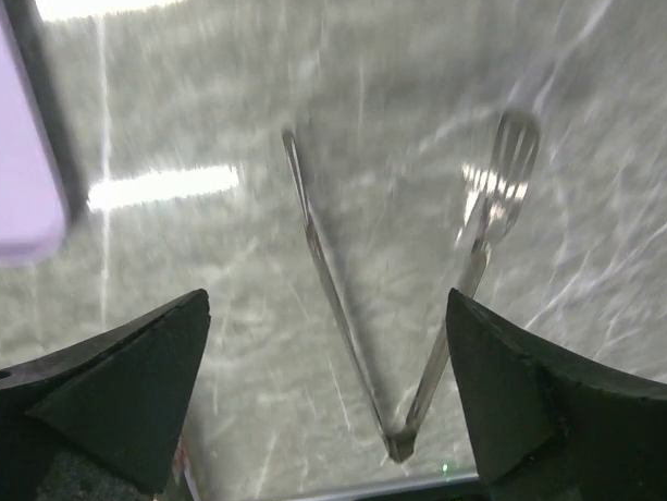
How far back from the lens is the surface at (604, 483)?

6 centimetres

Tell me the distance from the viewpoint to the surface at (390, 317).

29 centimetres

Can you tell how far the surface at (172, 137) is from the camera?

22 centimetres

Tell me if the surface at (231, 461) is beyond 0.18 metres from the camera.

Yes

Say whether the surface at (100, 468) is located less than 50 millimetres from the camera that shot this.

No

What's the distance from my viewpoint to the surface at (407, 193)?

24 centimetres

